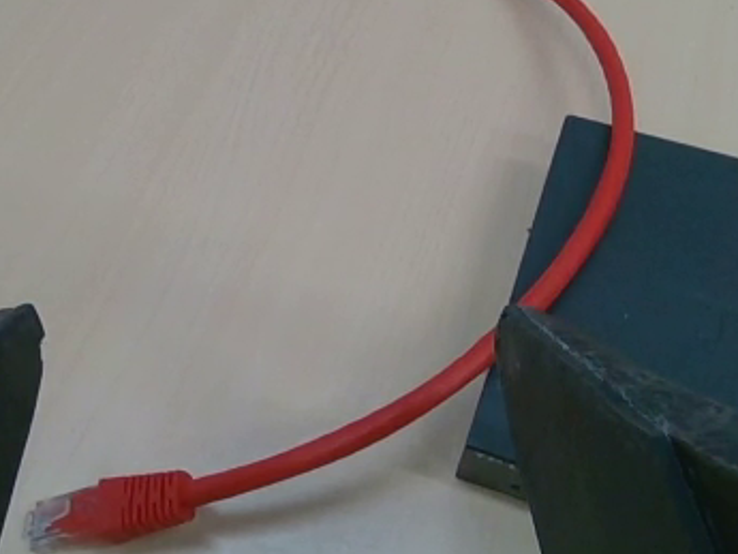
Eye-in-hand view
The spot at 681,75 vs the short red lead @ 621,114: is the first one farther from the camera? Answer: Yes
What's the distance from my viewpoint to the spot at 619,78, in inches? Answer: Estimated at 9.4in.
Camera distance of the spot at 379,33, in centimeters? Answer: Around 28.2cm.
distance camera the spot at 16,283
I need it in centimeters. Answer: I'd say 23.4cm.
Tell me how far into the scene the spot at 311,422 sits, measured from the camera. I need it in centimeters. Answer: I'd say 21.5cm.
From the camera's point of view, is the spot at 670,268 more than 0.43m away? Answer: No
